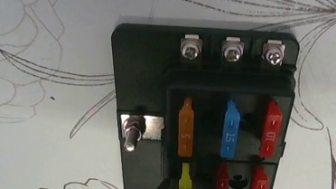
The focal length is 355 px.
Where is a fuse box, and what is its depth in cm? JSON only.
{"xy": [207, 106], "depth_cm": 13.0}
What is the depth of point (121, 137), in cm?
15.5
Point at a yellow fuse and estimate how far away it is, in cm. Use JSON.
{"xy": [184, 185], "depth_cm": 14.4}
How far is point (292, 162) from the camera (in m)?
0.169
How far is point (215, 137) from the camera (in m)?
0.137
